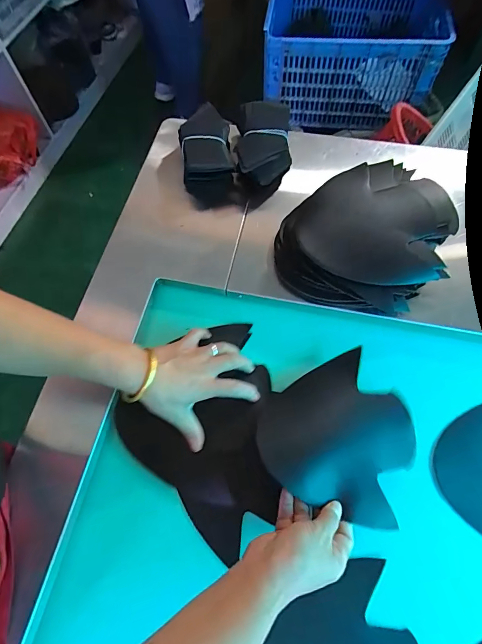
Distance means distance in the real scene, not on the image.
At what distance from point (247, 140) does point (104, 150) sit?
1.383 metres

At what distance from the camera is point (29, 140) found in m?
1.563

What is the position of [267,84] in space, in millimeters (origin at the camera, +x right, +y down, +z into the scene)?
(100, -887, 1329)

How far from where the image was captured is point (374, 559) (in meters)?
0.398

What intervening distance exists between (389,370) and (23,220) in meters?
1.775

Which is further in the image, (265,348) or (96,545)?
(265,348)

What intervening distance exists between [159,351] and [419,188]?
44.1 centimetres

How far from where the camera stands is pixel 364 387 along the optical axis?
17.86 inches

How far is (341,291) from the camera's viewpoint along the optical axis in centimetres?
49.6

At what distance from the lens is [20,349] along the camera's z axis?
1.147 feet

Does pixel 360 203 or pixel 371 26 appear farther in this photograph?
pixel 371 26

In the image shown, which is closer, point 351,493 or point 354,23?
point 351,493

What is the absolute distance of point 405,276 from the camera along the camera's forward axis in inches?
18.87

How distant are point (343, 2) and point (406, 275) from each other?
5.202ft

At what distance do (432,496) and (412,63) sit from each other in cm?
144.5

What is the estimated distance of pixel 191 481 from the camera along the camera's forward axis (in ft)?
1.460

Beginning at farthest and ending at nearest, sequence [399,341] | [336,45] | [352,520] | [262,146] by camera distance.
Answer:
1. [336,45]
2. [262,146]
3. [399,341]
4. [352,520]

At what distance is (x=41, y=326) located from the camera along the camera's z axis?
36.1cm

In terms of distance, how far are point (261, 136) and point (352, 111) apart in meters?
1.066

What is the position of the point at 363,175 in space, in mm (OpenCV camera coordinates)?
(183, -219, 533)

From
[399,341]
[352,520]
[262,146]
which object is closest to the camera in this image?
[352,520]

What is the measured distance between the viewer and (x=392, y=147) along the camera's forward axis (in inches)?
25.47

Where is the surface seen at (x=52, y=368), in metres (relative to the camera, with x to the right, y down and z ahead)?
(-0.197, 0.049, 0.371)
